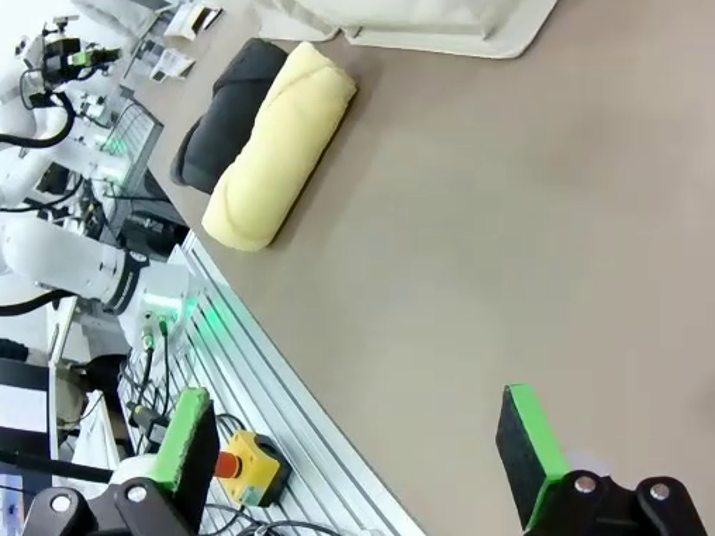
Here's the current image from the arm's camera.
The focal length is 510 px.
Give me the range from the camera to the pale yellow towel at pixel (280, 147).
49.1 centimeters
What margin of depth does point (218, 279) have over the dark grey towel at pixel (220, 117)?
33.2 centimeters
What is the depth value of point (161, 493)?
8.9 centimeters
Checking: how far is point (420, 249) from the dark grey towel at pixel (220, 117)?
35.5 centimeters
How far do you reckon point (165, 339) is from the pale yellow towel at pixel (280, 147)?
61.7 centimeters
